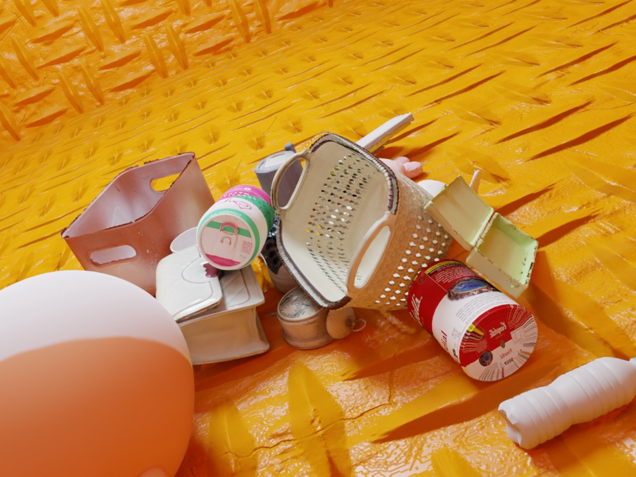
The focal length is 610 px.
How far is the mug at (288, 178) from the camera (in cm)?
110.4
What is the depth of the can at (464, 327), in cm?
64.7
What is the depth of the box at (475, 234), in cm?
70.2
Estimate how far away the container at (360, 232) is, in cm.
76.1
